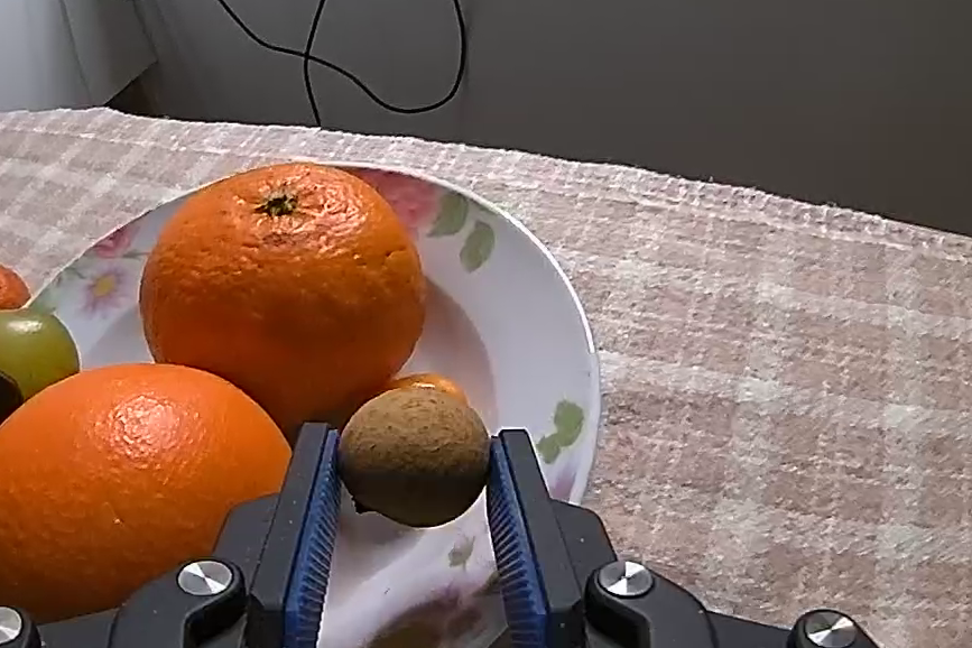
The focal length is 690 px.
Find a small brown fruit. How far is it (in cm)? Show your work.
Location: (410, 447)
Endpoints: (340, 457), (488, 457)
Size in pixels = 488 − 340 = 148 px
True size ≈ 2.5 cm
Distance from the camera = focal length × true size / size in pixels = 690 × 2.5 / 148 = 11.7 cm
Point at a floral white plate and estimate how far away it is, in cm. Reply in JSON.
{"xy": [410, 600], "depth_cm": 13.2}
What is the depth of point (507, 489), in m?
0.101
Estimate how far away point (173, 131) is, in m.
0.338
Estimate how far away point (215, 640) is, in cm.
7.0
